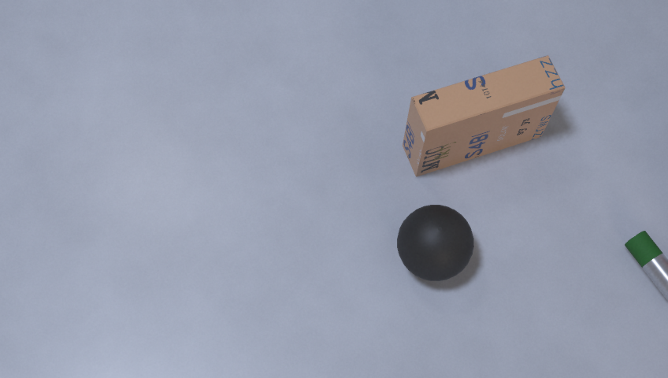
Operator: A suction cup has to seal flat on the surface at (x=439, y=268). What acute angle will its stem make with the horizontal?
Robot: ~29 deg
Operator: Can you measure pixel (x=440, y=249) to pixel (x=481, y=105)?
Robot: ~8.3 cm
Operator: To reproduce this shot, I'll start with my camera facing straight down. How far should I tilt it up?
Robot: ~24 deg
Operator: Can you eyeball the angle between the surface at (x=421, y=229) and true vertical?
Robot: ~64 deg
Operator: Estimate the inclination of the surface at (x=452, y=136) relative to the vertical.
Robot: ~0 deg
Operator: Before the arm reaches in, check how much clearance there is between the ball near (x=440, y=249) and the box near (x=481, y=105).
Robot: ~2.9 cm
